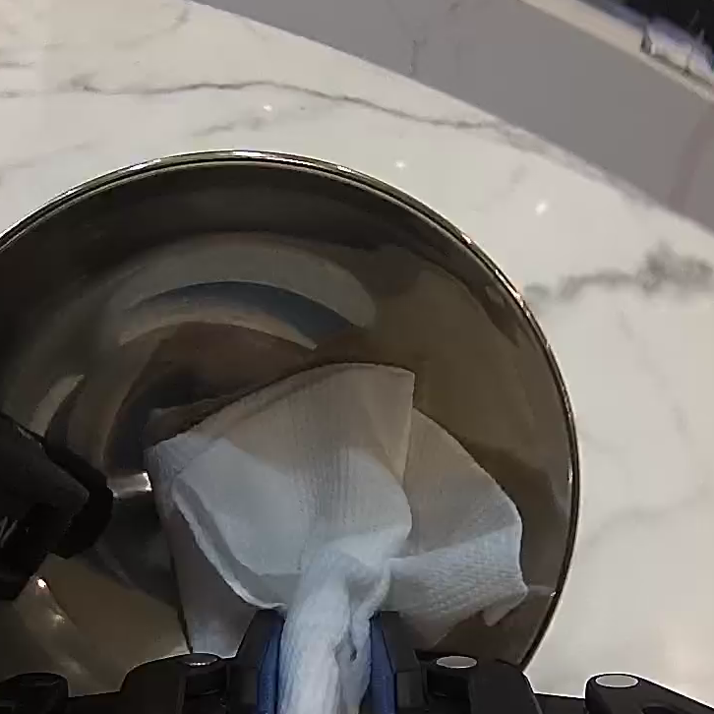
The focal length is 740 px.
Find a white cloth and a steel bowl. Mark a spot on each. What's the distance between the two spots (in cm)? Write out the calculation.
White cloth: at (321, 500), depth ≈ 14.2 cm
Steel bowl: at (173, 287), depth ≈ 12.9 cm
Difference across the image ≈ 4.7 cm
Depth difference = 14.2 − 12.9 = 1.3 cm
Distance = √(difference across the image² + depth difference²) = √(4.7² + 1.3²) = 4.9 cm
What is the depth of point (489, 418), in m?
0.135
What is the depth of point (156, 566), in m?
0.147
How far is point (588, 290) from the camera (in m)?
0.338
